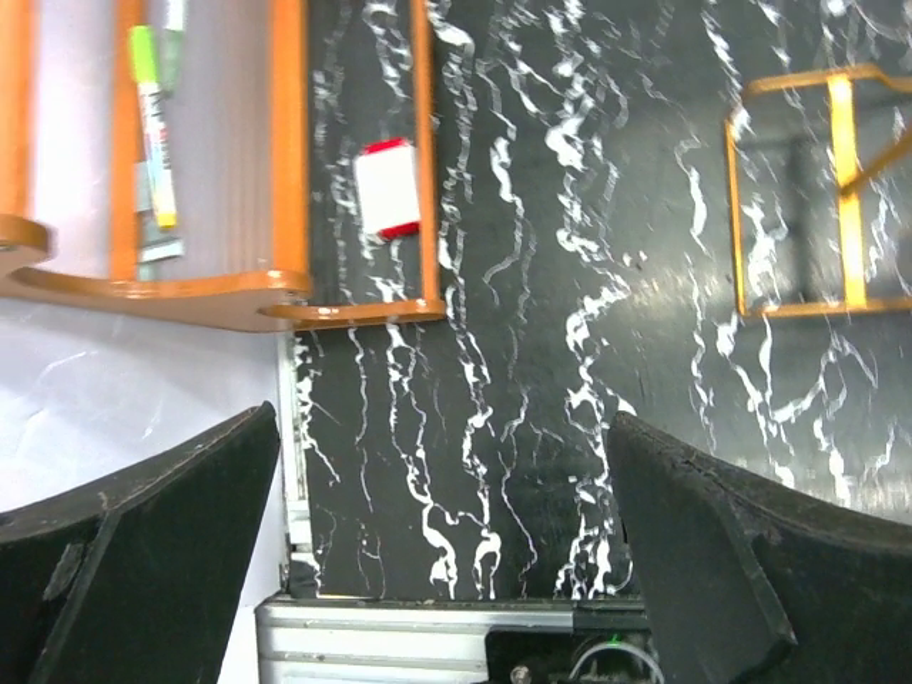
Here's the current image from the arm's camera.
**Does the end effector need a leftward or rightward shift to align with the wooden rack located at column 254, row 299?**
left

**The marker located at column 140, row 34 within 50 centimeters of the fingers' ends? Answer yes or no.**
yes

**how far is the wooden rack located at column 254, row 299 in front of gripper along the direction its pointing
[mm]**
158

